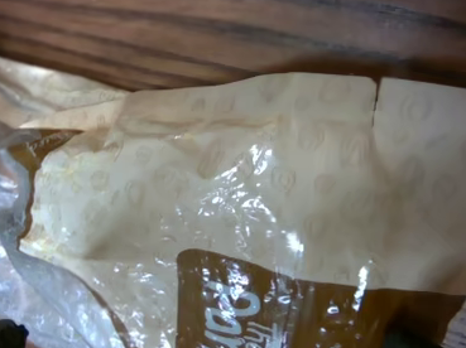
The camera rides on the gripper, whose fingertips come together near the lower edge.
Query: Give the distance from the end effector fingertips to the bag @ column 229, row 221.
Result: 2.9 cm
